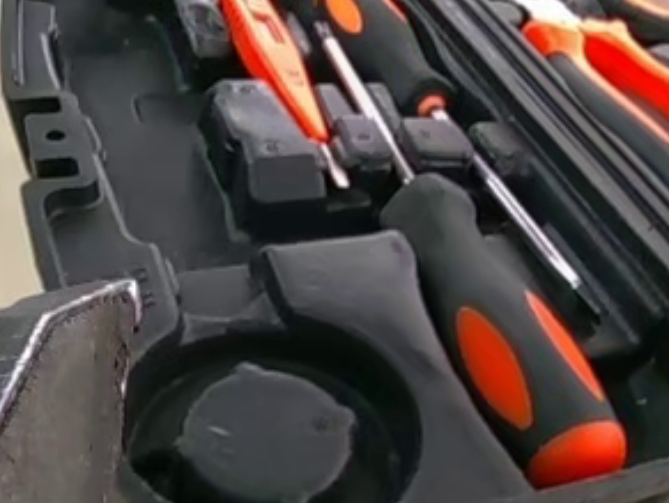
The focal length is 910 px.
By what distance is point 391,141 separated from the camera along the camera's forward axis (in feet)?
0.84

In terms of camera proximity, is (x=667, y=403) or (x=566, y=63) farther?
(x=566, y=63)

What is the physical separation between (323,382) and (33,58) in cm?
12.7

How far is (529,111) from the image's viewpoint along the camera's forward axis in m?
0.26

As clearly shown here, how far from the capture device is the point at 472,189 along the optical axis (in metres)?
0.25

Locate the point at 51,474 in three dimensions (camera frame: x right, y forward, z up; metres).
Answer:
(-0.023, 0.074, -0.018)

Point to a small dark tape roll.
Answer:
(256, 439)

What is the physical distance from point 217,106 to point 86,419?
0.17 m

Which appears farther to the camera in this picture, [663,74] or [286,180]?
[663,74]

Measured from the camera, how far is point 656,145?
0.25m

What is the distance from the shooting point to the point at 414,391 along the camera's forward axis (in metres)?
0.18

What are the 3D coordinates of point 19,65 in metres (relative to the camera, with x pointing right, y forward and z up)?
(-0.082, 0.242, 0.049)

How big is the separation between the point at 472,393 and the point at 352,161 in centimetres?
7.9

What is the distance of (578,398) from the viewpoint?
180 millimetres

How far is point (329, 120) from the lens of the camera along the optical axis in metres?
0.26

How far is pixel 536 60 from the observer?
28.7 centimetres

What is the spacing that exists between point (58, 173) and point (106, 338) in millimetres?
129

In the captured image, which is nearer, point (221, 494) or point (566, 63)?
point (221, 494)
